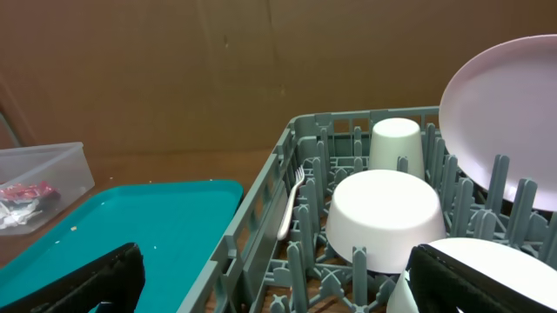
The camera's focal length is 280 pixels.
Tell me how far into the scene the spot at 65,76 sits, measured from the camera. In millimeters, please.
702 millimetres
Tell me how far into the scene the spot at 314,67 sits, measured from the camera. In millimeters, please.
563 millimetres
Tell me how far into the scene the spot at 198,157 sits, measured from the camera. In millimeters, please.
676 millimetres
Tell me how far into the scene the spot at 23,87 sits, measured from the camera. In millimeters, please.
747 millimetres
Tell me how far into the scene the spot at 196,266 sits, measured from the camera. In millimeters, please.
351 millimetres
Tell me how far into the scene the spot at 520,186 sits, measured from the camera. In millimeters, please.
287 millimetres
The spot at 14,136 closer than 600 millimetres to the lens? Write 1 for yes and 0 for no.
0
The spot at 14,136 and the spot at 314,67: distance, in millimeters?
910 millimetres
